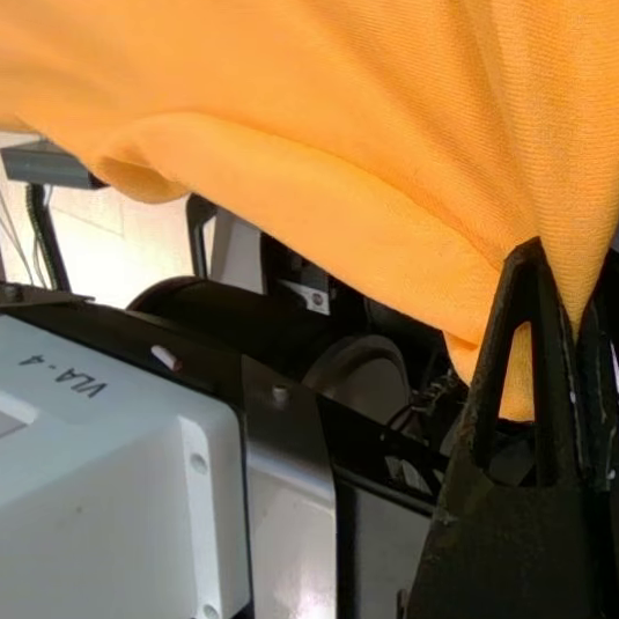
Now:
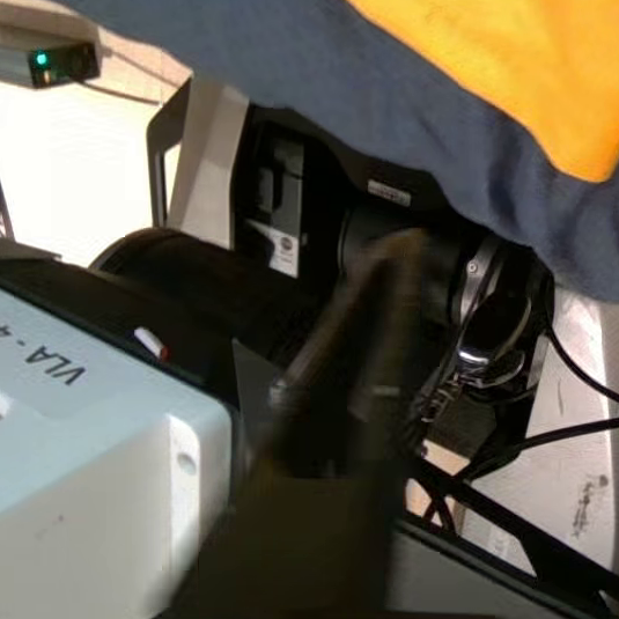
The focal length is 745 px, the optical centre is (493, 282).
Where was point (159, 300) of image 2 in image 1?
[183, 331]
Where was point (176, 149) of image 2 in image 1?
[212, 220]
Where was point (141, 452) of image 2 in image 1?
[154, 452]
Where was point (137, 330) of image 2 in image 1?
[153, 348]
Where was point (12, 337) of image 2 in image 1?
[44, 363]
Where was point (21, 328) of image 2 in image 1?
[53, 355]
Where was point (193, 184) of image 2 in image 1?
[228, 245]
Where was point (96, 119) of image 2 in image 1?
[150, 213]
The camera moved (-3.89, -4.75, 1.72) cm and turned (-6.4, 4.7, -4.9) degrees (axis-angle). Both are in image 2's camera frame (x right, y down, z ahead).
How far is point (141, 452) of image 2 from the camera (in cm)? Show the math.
Match in image 1: (154, 452)
Lens distortion: small
Without the rotation = (154, 452) rotated by (6.4, -4.7, 4.9) degrees = (74, 339)
Parallax in y = 339 - 452 = -113 px
Pixels from centre = 339 - 282 = 57 px
Depth = (focal length · move down - pixels from centre · move ahead) / parallax = (745 · (-4.75) - 57 · 1.72) / (-113) = (-3538.75 - 98.04) / (-113) = -3636.79 / (-113) = 32.2 cm
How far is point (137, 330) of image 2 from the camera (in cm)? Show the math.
Match in image 1: (153, 348)
Lens distortion: small
Without the rotation = (153, 348) rotated by (6.4, -4.7, 4.9) degrees = (76, 233)
Parallax in y = 233 - 330 = -97 px
Pixels from centre = 233 - 282 = -49 px
Depth = (focal length · move down - pixels from centre · move ahead) / parallax = (745 · (-4.75) - (-49) · 1.72) / (-97) = (-3538.75 - (-84.28)) / (-97) = -3454.47 / (-97) = 35.6 cm
